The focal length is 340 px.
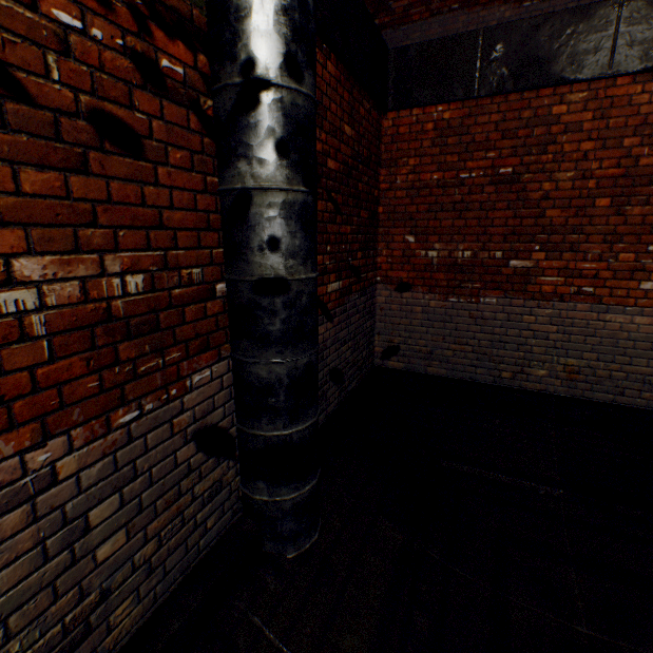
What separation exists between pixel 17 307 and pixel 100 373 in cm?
40

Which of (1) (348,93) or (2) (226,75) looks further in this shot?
(1) (348,93)

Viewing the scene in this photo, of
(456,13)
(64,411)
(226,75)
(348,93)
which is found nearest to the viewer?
(64,411)

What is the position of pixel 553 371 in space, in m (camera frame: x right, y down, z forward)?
(2.90, 0.57, 4.28)

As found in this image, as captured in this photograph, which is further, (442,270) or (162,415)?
(442,270)

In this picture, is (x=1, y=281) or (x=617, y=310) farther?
(x=617, y=310)

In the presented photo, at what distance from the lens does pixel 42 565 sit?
4.42 ft

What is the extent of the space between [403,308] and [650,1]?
3884 millimetres

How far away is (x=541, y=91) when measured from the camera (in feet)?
12.1

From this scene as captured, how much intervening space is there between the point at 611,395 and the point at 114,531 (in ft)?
16.7

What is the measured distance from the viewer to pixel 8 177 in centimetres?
112

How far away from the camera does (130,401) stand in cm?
160

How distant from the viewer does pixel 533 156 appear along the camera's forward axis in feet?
12.6

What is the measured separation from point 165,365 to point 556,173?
14.7 feet

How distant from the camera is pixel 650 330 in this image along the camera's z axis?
12.4 feet

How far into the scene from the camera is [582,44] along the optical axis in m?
3.41

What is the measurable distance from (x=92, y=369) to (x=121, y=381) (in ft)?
0.49

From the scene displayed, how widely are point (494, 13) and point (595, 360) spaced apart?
18.8 ft

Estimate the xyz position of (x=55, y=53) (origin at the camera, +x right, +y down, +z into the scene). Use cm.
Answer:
(-96, -96, 119)

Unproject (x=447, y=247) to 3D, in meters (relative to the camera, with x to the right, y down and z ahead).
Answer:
(1.62, -1.06, 4.47)

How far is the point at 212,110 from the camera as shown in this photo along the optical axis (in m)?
1.85

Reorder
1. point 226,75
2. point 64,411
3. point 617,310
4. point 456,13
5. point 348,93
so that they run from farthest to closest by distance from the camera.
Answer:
1. point 456,13
2. point 617,310
3. point 348,93
4. point 226,75
5. point 64,411

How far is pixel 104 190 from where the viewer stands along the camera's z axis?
139cm
